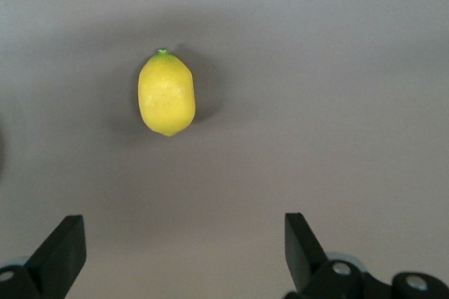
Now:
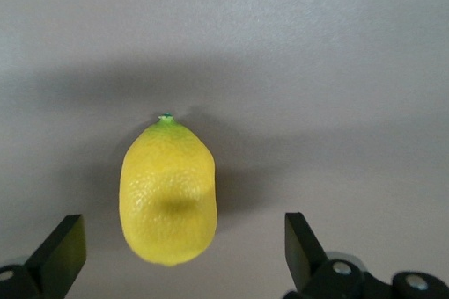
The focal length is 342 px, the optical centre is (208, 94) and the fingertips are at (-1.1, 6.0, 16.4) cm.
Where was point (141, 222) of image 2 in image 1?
[151, 107]
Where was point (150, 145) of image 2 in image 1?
[154, 66]
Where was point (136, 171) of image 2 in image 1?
[146, 79]
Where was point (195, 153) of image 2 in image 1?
[179, 69]
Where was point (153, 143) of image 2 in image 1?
[155, 64]
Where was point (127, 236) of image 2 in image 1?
[143, 115]
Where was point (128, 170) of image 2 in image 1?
[143, 79]
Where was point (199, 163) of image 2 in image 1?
[182, 75]
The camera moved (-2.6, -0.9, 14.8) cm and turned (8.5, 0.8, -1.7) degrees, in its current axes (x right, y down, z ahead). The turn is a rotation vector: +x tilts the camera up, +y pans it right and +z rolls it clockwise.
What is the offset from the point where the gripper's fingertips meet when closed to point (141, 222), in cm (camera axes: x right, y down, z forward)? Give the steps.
Match in image 1: (151, 107)
Lens distortion: small
Without the rotation = (151, 107) rotated by (-8.5, -0.8, 1.7) degrees = (144, 157)
Parallax in y = 157 − 222 = -65 px
Pixels from centre = 157 − 94 = 63 px
Depth = (focal length × move down − pixels from centre × move ahead) / parallax = (342 × (-0.9) − 63 × 14.8) / (-65) = (-307.8 − 932.4) / (-65) = -1240.2 / (-65) = 19.1 cm
Right of the camera = (x − centre x) × depth / focal length = (141 − 208) × 19.1 / 342 = -3.7 cm
Down from the camera = (y − centre y) × depth / focal length = (222 − 94) × 19.1 / 342 = 7.1 cm
Offset = (right, down, depth) − fingertips = (-3.7, 7.1, 19.1) − (-1.1, 6.0, 16.4) = (-2.6, 1.1, 2.7) cm
Between the fingers? no
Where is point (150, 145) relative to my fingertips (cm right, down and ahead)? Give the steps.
Match in image 1: (154, 66)
Lens distortion: small
Without the rotation = (154, 66) rotated by (-8.5, -0.8, 1.7) degrees = (149, 115)
Parallax in y = 115 − 145 = -30 px
Pixels from centre = 115 − 94 = 21 px
Depth = (focal length × move down − pixels from centre × move ahead) / parallax = (342 × (-0.9) − 21 × 14.8) / (-30) = (-307.8 − 310.8) / (-30) = -618.6 / (-30) = 20.6 cm
Right of the camera = (x − centre x) × depth / focal length = (150 − 208) × 20.6 / 342 = -3.5 cm
Down from the camera = (y − centre y) × depth / focal length = (145 − 94) × 20.6 / 342 = 3.1 cm
Offset = (right, down, depth) − fingertips = (-3.5, 3.1, 20.6) − (-1.1, 6.0, 16.4) = (-2.4, -2.9, 4.2) cm
Between the fingers? no
